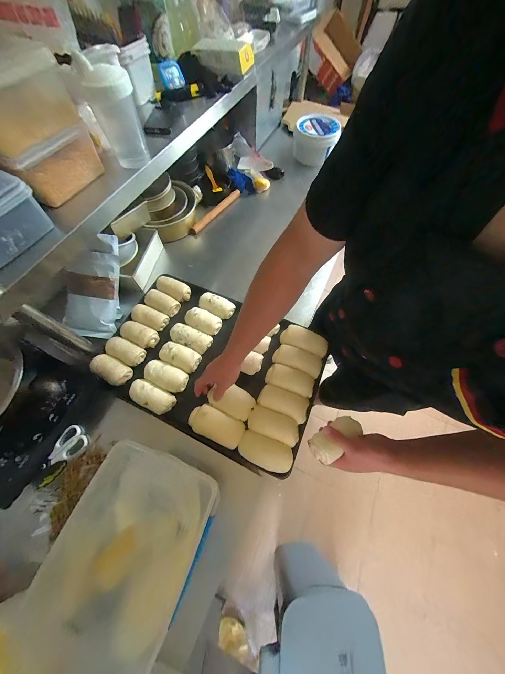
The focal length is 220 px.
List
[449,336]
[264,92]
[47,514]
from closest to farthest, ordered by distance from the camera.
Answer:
[449,336], [47,514], [264,92]

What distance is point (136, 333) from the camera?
2.111ft

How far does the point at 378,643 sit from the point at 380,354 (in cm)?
89.9

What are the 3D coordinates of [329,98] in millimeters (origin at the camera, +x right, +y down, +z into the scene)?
(455, -1417, 1328)

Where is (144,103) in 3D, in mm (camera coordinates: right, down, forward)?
(-303, -654, 626)

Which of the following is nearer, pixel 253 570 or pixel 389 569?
pixel 253 570

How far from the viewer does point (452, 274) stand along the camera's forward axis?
21.1 centimetres

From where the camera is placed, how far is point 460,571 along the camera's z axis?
112.0cm

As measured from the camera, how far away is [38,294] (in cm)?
63.3

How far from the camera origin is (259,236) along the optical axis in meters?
0.896

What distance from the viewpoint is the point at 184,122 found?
600mm

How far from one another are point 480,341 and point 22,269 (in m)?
0.681

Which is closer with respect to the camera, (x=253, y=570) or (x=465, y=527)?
(x=253, y=570)

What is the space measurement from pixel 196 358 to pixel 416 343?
1.647 ft

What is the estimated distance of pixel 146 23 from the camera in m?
0.594

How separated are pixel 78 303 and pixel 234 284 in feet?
1.798

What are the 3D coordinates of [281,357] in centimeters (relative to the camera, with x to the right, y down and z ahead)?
(8.3, 5.7, 63.0)

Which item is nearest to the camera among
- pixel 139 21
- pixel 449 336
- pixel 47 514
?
pixel 449 336

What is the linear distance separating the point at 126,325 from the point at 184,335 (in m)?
0.179

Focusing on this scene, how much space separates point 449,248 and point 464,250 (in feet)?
0.038

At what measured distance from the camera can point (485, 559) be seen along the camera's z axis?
1103mm

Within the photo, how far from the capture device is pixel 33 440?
49.9 cm

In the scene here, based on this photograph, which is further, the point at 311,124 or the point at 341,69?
the point at 341,69
